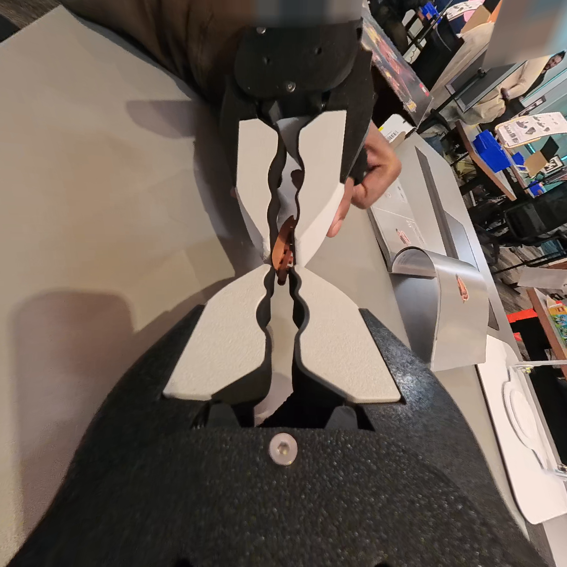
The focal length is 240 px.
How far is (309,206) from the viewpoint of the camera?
0.453ft

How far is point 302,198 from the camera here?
13.9cm

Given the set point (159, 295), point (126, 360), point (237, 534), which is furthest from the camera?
point (159, 295)

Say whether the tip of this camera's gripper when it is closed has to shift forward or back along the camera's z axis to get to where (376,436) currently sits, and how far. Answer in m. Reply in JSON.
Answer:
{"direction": "back", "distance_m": 0.092}

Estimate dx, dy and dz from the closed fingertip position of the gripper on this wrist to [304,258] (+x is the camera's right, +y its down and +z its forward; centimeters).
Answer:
(1.3, -0.7, 0.2)

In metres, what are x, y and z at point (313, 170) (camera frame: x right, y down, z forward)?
(0.017, -0.065, 0.138)

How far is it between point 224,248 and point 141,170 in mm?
82

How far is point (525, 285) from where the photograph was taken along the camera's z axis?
3161 mm

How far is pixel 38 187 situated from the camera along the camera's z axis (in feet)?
0.455

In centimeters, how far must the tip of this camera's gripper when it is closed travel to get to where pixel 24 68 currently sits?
22.0

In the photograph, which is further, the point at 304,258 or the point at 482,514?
the point at 304,258

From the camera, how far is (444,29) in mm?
1573

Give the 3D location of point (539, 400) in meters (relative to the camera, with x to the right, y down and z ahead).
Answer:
(1.381, 0.629, 1.282)

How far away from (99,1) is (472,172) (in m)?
5.552

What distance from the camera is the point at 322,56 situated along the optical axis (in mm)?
134

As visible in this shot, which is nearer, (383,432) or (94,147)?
(383,432)

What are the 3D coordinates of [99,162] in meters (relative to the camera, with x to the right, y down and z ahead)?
(-0.126, -0.083, 0.163)

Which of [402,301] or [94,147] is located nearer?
[94,147]

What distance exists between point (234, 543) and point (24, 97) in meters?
0.253

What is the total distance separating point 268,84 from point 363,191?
9.3 centimetres

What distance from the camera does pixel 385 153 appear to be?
0.177 meters

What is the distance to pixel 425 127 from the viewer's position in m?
1.828

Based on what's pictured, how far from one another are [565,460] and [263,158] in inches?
76.23

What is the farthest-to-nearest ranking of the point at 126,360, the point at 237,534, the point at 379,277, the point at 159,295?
the point at 379,277
the point at 159,295
the point at 126,360
the point at 237,534

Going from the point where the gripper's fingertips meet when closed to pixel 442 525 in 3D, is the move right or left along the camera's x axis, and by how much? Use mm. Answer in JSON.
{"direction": "right", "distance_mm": 28}

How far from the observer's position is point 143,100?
0.661 feet

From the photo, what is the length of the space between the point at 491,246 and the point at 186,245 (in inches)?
188.87
